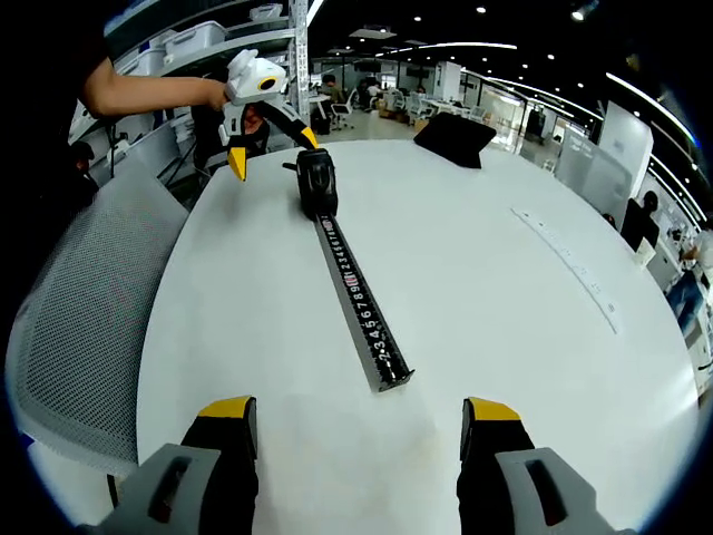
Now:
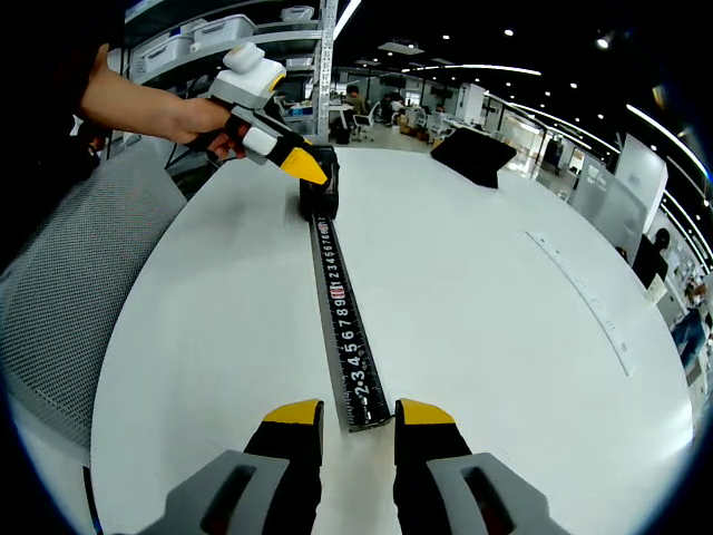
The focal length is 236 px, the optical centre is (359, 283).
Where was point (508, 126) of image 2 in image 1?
[488, 100]
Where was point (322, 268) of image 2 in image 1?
[334, 260]
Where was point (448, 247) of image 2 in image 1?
[440, 230]
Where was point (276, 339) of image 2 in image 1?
[304, 325]
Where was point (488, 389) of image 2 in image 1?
[487, 348]
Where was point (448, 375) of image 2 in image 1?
[452, 338]
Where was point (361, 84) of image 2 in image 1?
[336, 72]
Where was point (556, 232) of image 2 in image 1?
[540, 205]
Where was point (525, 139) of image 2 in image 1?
[506, 112]
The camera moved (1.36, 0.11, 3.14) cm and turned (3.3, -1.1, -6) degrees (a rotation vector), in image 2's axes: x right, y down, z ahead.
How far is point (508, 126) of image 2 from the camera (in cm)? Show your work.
In image 1: (488, 100)
Lens distortion: too large to triangulate
Estimated depth ≈ 364.4 cm
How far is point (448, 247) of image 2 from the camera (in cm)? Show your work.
In image 1: (440, 230)
Lens distortion: small
Without the rotation = (440, 230) rotated by (-3.3, 1.1, 6) degrees = (449, 253)
Disparity in y = 253 - 247 = 6 px, too small to triangulate
Estimated depth ≈ 25.8 cm
